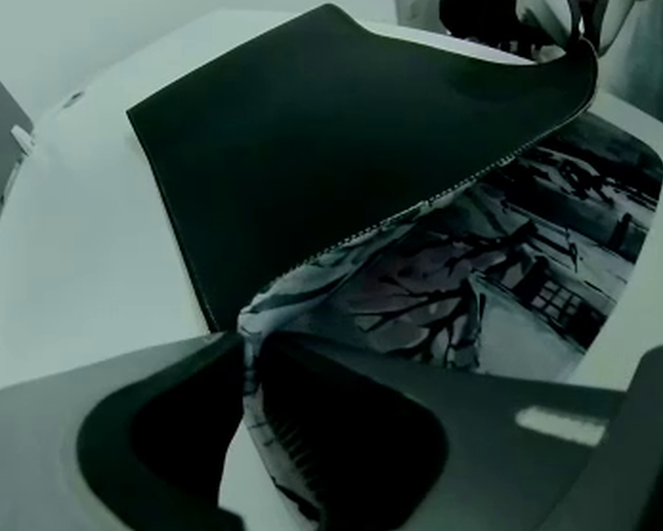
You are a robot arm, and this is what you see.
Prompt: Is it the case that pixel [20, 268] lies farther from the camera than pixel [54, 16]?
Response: no

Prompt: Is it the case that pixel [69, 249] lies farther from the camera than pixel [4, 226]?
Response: no

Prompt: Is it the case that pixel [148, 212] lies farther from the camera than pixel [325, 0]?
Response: no

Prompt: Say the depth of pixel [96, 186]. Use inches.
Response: Estimated at 8.9 inches.

